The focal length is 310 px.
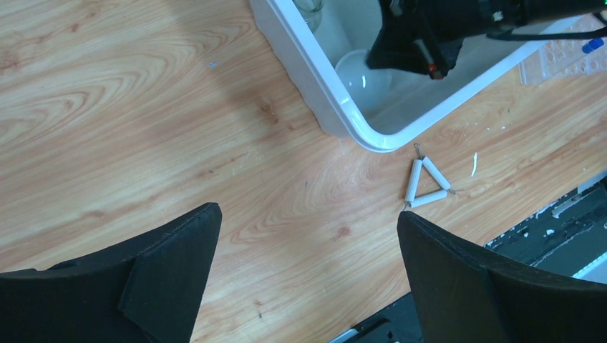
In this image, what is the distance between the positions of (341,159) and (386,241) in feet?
0.395

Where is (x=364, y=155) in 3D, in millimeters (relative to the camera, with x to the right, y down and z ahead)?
(69, -24, 386)

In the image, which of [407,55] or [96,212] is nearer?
[407,55]

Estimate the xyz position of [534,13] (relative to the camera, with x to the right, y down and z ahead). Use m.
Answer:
(0.142, -0.102, 0.192)

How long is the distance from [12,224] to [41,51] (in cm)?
17.4

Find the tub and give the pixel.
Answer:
[308,78]

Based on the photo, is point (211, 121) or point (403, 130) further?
point (211, 121)

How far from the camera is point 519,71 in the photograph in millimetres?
440

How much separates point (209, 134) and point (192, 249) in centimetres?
24.5

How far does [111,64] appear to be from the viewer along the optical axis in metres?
0.317

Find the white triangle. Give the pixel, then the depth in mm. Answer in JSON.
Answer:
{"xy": [426, 184], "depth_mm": 407}

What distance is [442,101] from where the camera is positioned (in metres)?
0.245

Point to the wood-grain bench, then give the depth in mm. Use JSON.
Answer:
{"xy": [143, 107], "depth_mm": 325}

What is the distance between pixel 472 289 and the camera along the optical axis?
0.262ft

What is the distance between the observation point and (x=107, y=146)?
318mm

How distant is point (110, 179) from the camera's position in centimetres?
31.9

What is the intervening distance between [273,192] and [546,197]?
1.337ft

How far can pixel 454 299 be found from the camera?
8.9 cm

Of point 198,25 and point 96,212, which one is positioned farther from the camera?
point 198,25

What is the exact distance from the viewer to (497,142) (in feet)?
1.421
